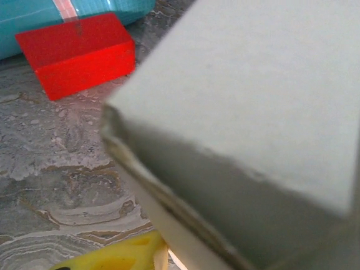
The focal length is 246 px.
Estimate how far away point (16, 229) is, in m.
0.124
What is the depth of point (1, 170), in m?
0.134
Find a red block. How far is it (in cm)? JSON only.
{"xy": [78, 52], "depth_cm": 14.1}
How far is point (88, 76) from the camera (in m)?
0.156
